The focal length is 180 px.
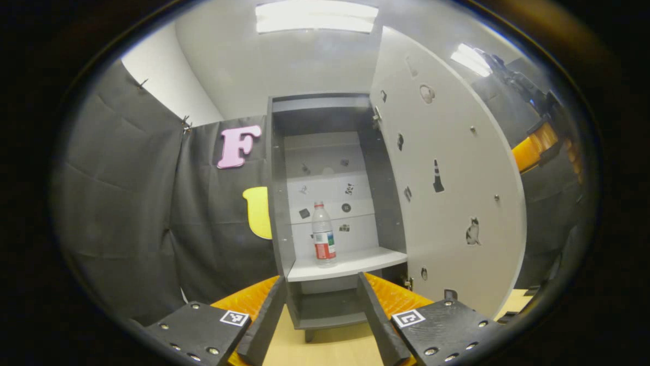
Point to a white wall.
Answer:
(164, 76)

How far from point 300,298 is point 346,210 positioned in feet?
1.53

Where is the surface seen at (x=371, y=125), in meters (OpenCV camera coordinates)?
(0.188, -0.263, 0.649)

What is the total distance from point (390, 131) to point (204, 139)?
1164 millimetres

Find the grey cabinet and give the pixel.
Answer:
(279,208)

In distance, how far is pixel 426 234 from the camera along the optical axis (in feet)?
1.11

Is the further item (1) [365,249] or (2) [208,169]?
(2) [208,169]

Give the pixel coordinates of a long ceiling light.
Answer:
(316, 16)

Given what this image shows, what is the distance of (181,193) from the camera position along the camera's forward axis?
0.78 meters

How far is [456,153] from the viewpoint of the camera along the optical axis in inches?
9.33

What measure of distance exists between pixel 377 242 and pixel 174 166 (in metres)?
1.29

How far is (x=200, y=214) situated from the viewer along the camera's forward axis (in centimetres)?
77.2

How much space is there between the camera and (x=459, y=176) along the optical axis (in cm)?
23.6

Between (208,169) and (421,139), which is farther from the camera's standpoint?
(208,169)

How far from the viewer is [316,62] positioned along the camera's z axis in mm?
1632

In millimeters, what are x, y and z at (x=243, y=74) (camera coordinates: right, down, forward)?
(-1014, -1574, 1602)

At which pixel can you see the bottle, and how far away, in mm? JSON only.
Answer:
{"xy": [323, 233], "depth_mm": 498}

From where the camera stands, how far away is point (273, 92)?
2071mm

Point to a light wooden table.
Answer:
(323, 356)

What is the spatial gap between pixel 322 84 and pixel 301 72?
0.38 meters

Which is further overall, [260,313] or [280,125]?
[280,125]

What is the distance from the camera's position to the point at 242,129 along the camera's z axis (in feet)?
3.48
